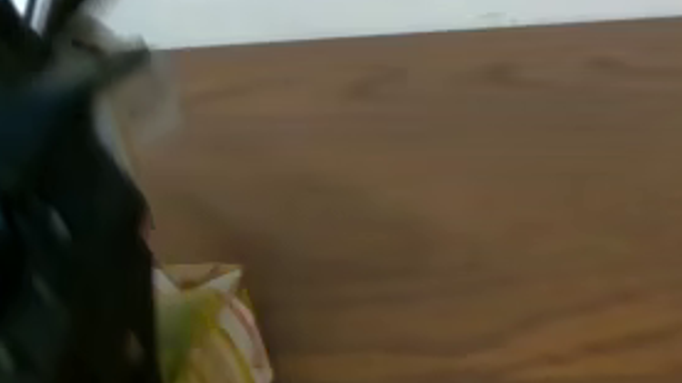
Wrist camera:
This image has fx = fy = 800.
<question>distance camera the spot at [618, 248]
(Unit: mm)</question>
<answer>The depth is 383 millimetres.</answer>
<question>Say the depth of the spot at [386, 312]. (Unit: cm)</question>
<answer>About 35.4 centimetres.</answer>
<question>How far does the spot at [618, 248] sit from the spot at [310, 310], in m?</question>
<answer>Just about 0.148 metres.</answer>
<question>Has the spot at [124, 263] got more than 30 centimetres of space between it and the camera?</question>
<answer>No</answer>
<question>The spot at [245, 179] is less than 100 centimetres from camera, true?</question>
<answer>Yes</answer>
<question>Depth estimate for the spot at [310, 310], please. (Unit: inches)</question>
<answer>About 14.1 inches from the camera.</answer>
